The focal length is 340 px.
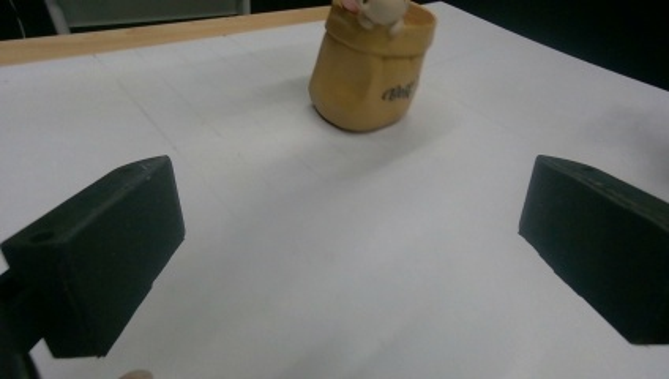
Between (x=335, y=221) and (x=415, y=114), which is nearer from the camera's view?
(x=335, y=221)

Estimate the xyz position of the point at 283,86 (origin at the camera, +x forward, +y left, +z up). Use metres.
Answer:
(0.300, 0.046, 0.091)

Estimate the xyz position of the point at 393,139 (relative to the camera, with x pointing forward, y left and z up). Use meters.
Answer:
(0.264, -0.045, 0.039)

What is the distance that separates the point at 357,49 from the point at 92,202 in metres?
0.192

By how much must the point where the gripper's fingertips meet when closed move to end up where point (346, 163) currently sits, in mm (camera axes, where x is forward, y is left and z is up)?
(127, -3, 14)

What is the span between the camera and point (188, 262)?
162 mm

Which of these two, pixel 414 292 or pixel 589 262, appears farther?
pixel 414 292

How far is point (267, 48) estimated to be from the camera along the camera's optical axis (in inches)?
13.88

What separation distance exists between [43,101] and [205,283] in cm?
19.2

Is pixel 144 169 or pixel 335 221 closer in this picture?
pixel 144 169

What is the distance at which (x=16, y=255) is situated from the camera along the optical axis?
5.1 cm

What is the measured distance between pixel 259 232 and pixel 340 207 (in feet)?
0.163

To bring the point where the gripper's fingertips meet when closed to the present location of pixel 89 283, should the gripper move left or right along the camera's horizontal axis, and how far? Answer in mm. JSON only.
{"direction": "left", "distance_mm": 46}

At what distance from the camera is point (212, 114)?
25.3cm

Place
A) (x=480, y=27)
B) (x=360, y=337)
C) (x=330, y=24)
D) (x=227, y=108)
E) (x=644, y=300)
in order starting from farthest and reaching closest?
(x=480, y=27)
(x=227, y=108)
(x=330, y=24)
(x=360, y=337)
(x=644, y=300)

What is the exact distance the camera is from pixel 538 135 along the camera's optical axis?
0.308m

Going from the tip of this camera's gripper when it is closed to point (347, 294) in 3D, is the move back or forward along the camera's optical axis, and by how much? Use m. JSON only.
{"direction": "forward", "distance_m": 0.055}

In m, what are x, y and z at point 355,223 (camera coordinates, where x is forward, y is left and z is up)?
(0.196, -0.012, -0.019)

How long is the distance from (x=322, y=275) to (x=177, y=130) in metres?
0.147

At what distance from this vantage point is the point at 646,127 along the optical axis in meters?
0.357

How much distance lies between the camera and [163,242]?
0.258 feet

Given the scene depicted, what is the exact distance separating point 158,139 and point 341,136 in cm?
12.5

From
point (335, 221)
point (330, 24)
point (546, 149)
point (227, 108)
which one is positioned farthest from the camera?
point (546, 149)

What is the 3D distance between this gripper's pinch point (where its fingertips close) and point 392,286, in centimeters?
8.4

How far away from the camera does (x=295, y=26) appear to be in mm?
418

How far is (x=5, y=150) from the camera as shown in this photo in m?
0.196

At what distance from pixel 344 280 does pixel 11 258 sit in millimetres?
132
